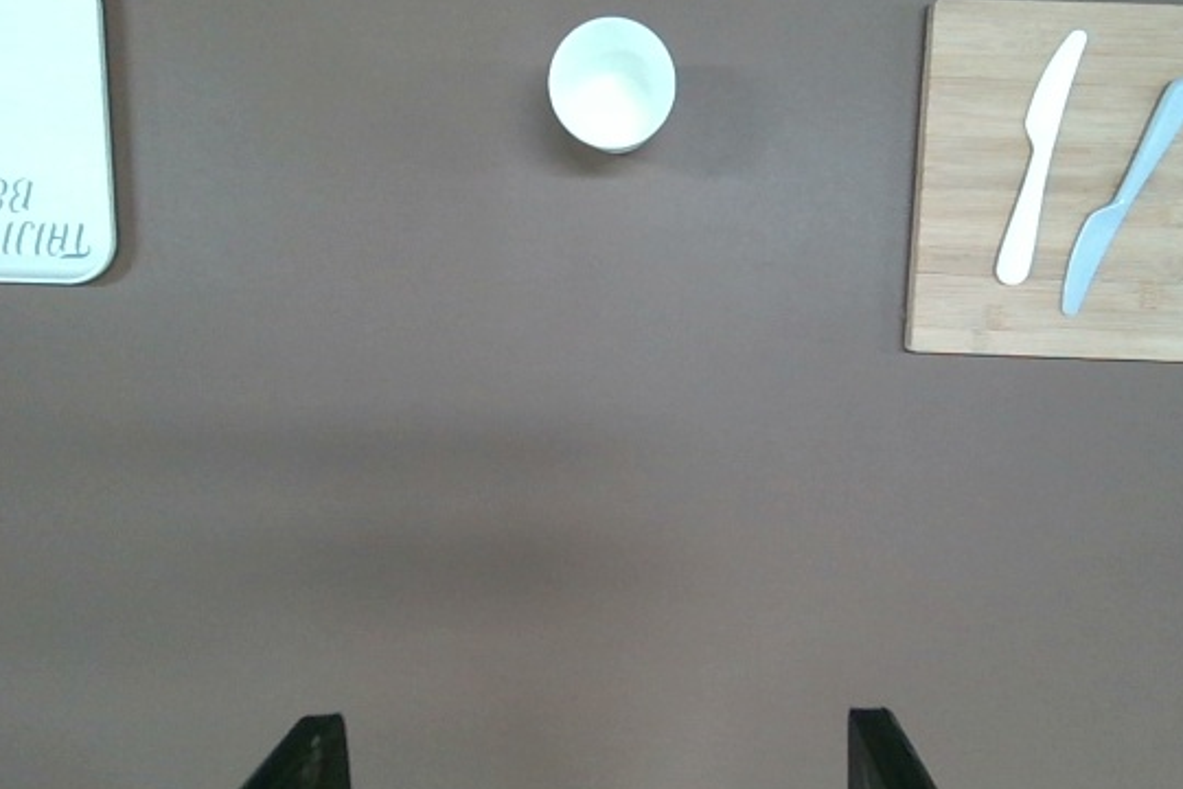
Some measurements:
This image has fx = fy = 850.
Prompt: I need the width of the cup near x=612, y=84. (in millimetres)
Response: Best guess: 76 millimetres.

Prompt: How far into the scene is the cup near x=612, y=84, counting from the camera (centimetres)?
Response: The cup near x=612, y=84 sits about 54.2 centimetres away.

